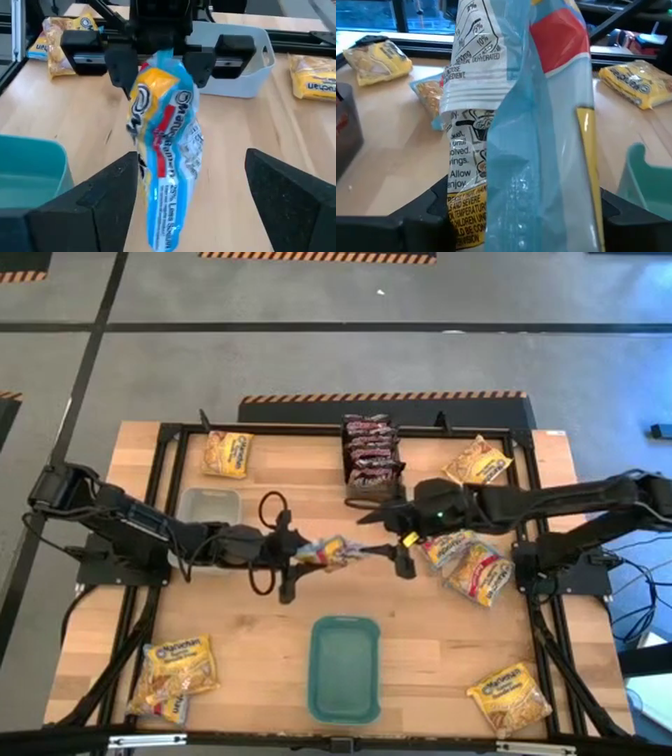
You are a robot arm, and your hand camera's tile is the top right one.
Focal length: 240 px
**Question:** For this photo, is the blue packet located at 527,132 or the spot at 406,14 closer to the camera?
**Answer:** The blue packet located at 527,132, it seems.

**Question:** What is the true 3D distance from the spot at 406,14 to the blue packet located at 527,132?
**Answer:** I get 98.9 in.

**Question:** Which one is more distant from the lens: the spot at 441,52 or the spot at 601,177?
**Answer:** The spot at 441,52 is further.

**Question:** Find the distance between the spot at 582,96 and the camera.
**Answer:** The camera is 2.5 in from the spot at 582,96.

**Question:** Under 10 in from the camera, the spot at 400,86? Yes or no?
**Answer:** no

**Question:** What's the length of the vector from the spot at 467,101 to the spot at 400,86?
**Answer:** 17.3 in or so.

